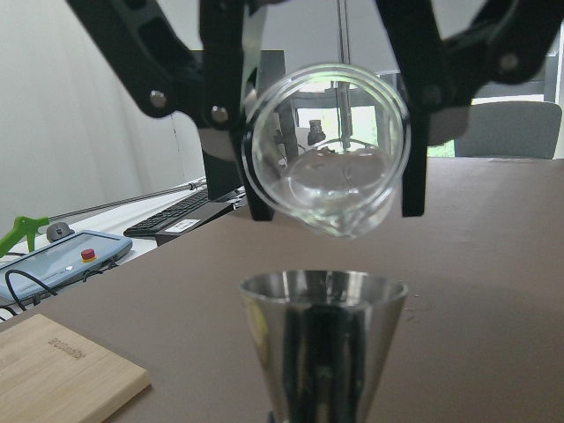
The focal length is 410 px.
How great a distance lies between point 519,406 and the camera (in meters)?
0.34

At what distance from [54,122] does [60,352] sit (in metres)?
2.42

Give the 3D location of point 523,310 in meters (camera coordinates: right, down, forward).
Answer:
(0.270, 0.108, 0.457)

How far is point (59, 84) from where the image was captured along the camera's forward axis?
2.47m

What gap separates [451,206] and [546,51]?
727 millimetres

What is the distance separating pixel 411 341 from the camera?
0.43m

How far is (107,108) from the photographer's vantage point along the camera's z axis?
2.52 m

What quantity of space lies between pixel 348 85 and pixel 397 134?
0.02 metres

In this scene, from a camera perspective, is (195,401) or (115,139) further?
(115,139)

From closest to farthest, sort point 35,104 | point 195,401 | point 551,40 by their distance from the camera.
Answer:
1. point 551,40
2. point 195,401
3. point 35,104

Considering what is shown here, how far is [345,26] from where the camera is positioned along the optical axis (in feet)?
3.96

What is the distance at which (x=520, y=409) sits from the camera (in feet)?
1.10

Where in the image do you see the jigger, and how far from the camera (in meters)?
(322, 338), 0.110 meters

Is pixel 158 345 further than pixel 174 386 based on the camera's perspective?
Yes

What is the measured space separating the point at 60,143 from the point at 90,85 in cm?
40.4

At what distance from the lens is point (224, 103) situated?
0.13 meters

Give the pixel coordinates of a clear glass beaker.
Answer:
(324,167)

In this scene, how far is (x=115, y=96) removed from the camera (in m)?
2.46

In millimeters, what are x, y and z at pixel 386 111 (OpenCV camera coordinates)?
(35, -35, 139)
